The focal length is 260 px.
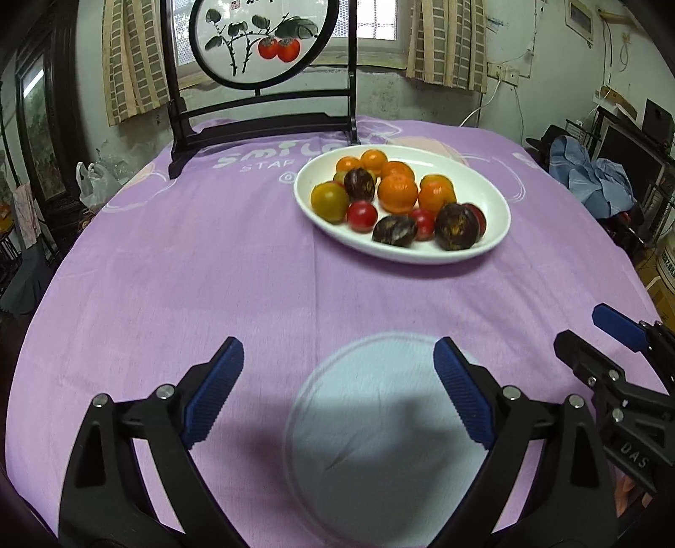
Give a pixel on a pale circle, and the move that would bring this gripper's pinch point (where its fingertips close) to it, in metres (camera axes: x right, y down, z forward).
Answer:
[379, 439], offset (0.027, 0.072, 0.005)

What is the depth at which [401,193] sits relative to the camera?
0.857 ft

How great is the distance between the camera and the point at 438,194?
24.9 cm

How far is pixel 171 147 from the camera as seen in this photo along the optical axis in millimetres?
495

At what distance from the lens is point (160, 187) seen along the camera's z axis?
0.36m

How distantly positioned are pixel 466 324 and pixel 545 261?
157 millimetres

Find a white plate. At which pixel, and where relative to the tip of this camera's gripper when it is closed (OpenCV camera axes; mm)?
(489,197), offset (198, -126, 156)

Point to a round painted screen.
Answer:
(264, 40)

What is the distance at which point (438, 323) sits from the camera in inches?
7.60

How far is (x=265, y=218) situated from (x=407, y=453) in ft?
0.86

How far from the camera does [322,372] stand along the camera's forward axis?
16.9 centimetres

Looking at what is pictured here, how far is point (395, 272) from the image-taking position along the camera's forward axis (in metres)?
0.23

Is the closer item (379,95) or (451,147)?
(451,147)

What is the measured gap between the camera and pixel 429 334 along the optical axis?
0.19 meters

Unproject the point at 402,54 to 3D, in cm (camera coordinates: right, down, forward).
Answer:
(26.5, -87.2, 76.7)

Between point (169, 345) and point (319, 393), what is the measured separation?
128 millimetres

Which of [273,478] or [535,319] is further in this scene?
[535,319]

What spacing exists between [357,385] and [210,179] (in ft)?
1.18

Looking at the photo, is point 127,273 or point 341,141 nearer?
point 127,273

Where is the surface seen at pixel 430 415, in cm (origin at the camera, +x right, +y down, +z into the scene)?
(6.2, 9.8, 14.4)
